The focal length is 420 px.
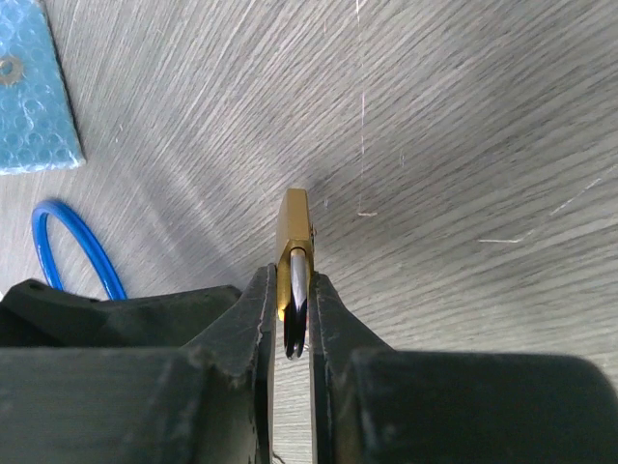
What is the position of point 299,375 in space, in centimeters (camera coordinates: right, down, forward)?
(-0.5, 7.7, 22.4)

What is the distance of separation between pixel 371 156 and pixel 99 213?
25.5 centimetres

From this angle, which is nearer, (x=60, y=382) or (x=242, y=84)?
(x=60, y=382)

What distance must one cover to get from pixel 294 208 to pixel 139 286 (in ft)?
0.728

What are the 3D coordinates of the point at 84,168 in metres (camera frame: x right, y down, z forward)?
(-0.169, -0.048, 0.311)

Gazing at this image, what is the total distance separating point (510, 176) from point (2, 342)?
0.673 ft

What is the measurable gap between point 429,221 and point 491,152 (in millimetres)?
31

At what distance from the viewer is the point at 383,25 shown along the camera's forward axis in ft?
0.422

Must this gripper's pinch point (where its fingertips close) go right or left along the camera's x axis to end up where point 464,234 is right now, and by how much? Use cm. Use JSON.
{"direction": "right", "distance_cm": 5.6}

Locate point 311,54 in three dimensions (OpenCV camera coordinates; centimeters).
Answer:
(0.1, -6.3, 14.9)

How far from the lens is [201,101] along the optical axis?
0.197 metres

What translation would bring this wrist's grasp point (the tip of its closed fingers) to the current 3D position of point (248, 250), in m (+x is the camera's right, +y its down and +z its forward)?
(-0.026, -0.008, 0.065)

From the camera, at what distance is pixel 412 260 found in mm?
152

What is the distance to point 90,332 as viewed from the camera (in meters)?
0.188

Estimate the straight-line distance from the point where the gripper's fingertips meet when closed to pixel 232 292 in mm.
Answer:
82

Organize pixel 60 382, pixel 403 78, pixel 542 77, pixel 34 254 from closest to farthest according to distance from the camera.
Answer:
pixel 60 382 < pixel 542 77 < pixel 403 78 < pixel 34 254

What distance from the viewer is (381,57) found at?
5.23 inches

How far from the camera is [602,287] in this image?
0.115 meters

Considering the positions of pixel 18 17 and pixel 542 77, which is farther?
pixel 18 17

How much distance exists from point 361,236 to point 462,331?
5.0 cm

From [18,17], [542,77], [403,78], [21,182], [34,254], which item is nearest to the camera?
[542,77]

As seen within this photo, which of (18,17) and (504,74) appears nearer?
(504,74)

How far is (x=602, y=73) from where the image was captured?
0.099 metres

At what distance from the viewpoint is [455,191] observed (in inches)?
5.23

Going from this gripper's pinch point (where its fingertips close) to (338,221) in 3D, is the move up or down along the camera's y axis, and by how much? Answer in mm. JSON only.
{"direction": "up", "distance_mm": 21}

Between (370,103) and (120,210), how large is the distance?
0.728ft

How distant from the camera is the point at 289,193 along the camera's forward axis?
0.513 feet
